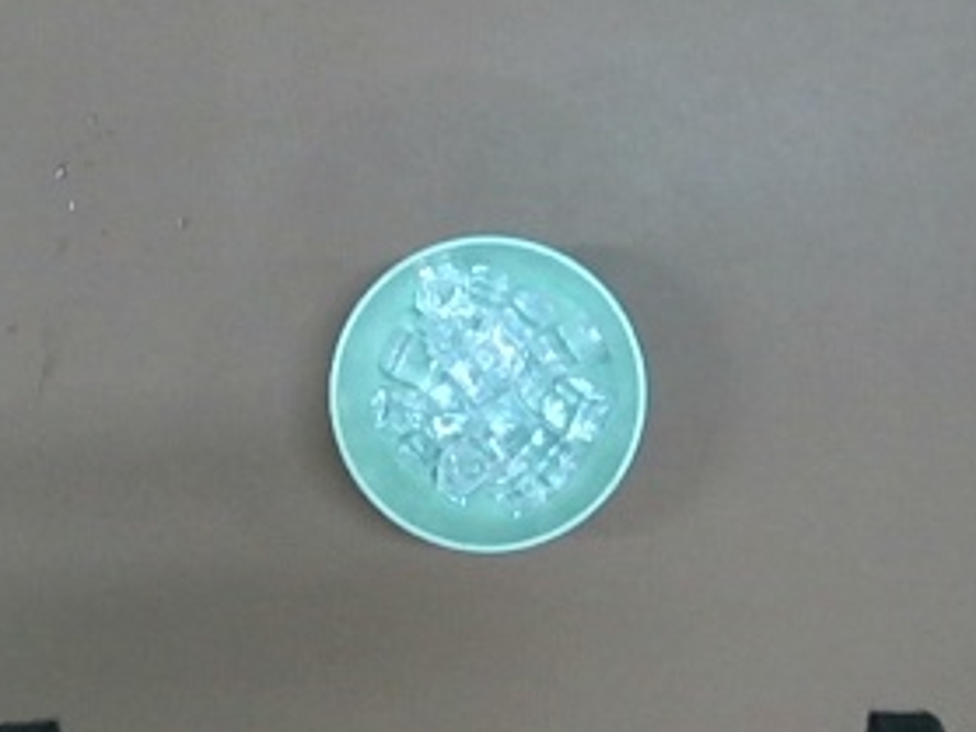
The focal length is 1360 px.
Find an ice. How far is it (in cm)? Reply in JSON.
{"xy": [488, 394], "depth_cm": 60.7}
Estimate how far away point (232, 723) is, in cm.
63.0
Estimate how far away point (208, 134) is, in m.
0.629
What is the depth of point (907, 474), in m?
0.636
